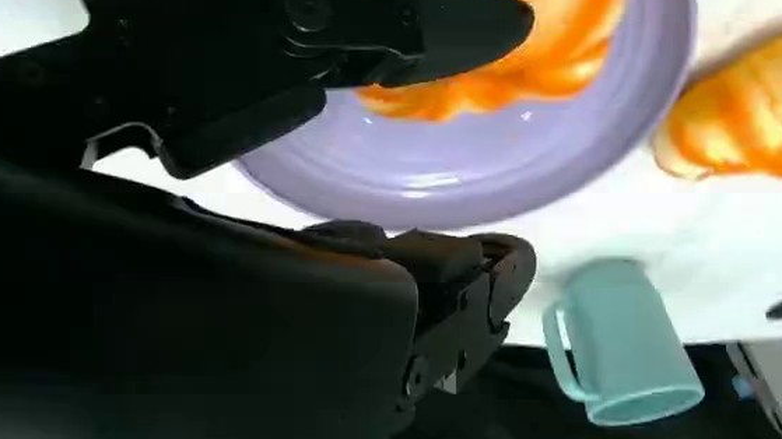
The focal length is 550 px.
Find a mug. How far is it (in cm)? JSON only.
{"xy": [617, 350], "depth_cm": 35.9}
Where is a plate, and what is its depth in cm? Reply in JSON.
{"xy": [624, 112], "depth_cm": 25.5}
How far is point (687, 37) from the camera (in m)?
0.212
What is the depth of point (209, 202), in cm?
29.0
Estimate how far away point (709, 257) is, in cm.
41.5
